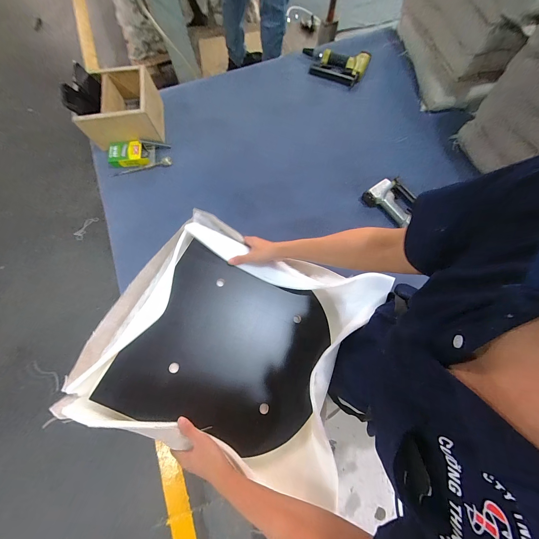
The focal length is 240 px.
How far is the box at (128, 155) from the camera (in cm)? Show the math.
Edge pixels: (107, 157), (147, 152)
True size ≈ 13.8 cm
Size in pixels = sqrt((147 - 107)^2 + (157 - 152)^2) = 40 px
Depth = focal length * true size / size in pixels = 240 * 13.8 / 40 = 82.8 cm
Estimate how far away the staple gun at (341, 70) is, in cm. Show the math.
Edge pixels: (302, 52), (371, 57)
True size ≈ 25.4 cm
Size in pixels = sqrt((371 - 302)^2 + (57 - 52)^2) = 69 px
Depth = focal length * true size / size in pixels = 240 * 25.4 / 69 = 88.3 cm
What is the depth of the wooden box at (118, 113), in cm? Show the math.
Edge pixels: (71, 118), (164, 118)
True size ≈ 30.8 cm
Size in pixels = 164 - 71 = 93 px
Depth = focal length * true size / size in pixels = 240 * 30.8 / 93 = 79.5 cm
